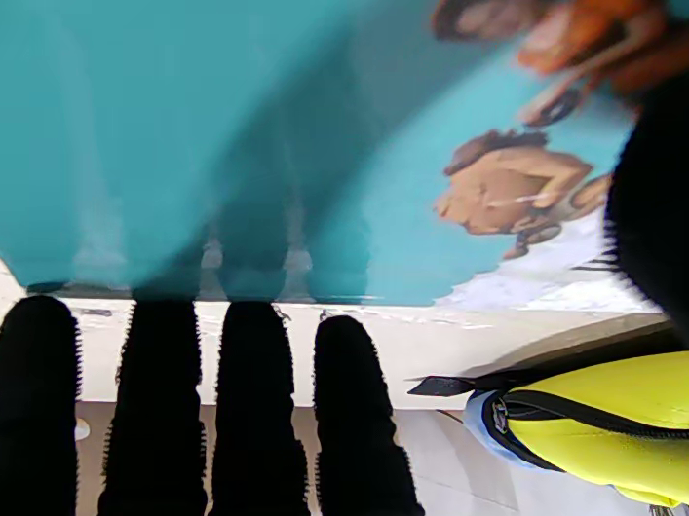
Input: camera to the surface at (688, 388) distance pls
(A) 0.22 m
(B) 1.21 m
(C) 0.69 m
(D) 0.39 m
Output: A
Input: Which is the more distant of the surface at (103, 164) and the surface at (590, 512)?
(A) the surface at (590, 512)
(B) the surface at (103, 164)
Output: A
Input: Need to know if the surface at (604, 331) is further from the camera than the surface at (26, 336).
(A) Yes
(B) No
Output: A
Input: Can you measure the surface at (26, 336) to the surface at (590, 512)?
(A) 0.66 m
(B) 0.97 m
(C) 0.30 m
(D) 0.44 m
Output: B
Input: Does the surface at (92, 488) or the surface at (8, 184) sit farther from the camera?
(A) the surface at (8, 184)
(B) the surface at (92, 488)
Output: B
